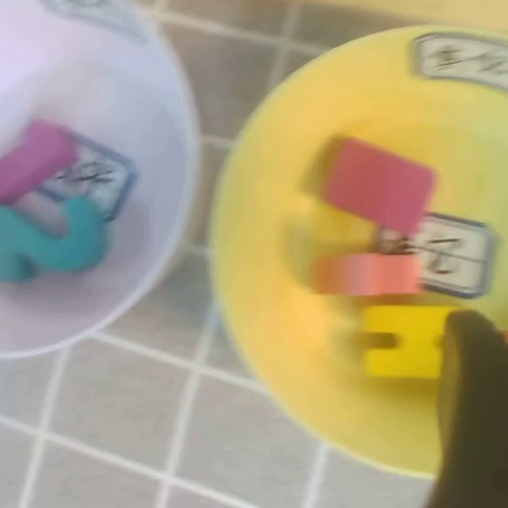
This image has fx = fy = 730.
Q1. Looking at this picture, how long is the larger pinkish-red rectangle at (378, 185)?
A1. That's around 3.3 centimetres.

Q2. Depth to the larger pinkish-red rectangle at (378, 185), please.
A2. The larger pinkish-red rectangle at (378, 185) sits about 23.0 centimetres away.

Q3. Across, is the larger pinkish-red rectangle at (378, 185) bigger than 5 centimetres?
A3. no

